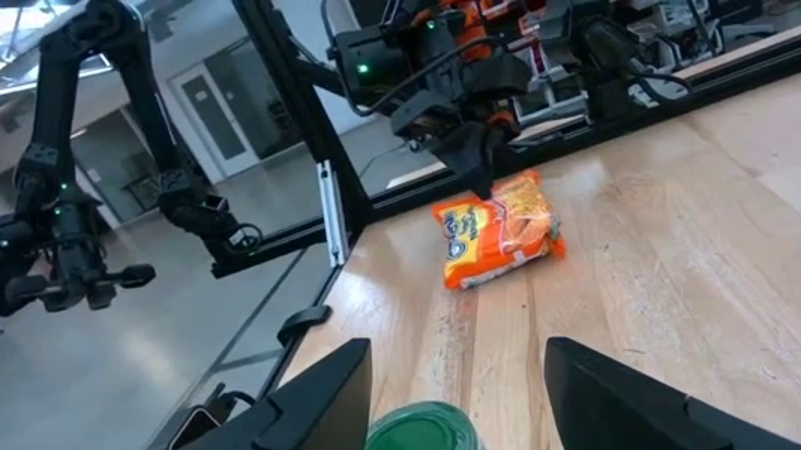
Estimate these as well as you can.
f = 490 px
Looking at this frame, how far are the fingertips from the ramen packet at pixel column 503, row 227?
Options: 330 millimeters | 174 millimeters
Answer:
330 millimeters
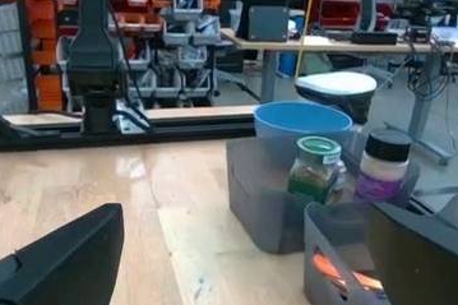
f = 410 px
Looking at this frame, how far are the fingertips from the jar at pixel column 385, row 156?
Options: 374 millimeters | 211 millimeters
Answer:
374 millimeters
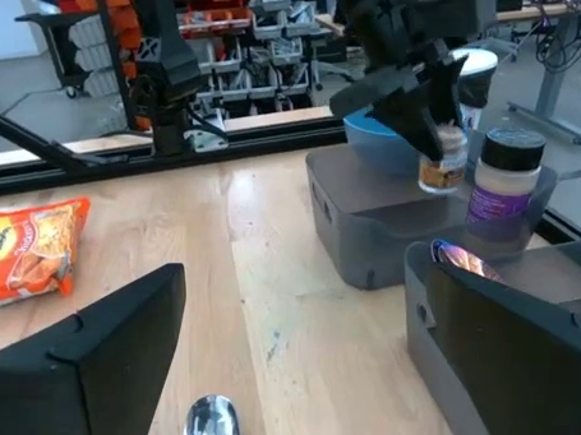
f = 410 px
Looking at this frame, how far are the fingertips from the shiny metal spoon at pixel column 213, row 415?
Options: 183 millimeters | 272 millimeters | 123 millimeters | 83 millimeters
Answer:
183 millimeters
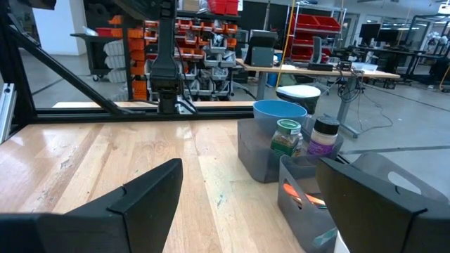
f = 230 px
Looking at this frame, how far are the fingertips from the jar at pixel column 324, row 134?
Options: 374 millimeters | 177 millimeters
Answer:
374 millimeters
